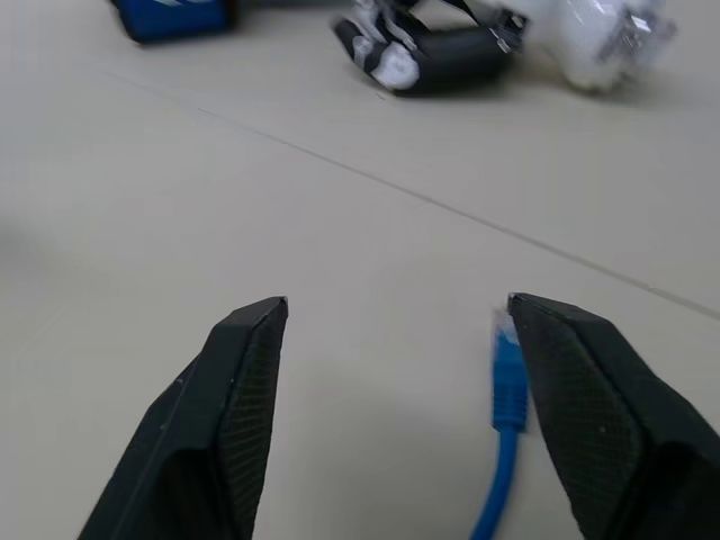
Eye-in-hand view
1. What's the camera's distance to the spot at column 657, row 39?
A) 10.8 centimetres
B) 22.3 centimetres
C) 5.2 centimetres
B)
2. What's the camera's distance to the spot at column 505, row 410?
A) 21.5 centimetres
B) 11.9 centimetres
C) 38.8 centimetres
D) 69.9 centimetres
B)
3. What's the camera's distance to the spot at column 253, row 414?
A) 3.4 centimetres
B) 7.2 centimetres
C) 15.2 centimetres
B)
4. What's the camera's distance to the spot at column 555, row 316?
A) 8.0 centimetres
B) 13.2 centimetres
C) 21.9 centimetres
A)
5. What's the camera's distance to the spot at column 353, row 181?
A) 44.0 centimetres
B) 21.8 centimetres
B)
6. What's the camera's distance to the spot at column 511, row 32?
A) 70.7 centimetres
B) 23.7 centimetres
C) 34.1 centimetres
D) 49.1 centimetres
B)
